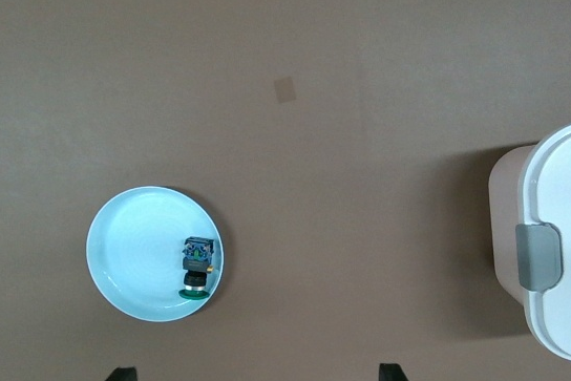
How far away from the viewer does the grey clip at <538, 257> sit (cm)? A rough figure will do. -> That's 38 centimeters.
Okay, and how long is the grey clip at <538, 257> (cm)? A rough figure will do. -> Around 7 centimeters long.
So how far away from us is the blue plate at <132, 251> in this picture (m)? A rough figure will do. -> Maybe 0.55 meters.
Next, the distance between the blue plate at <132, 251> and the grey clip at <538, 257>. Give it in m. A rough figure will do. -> approx 0.48 meters
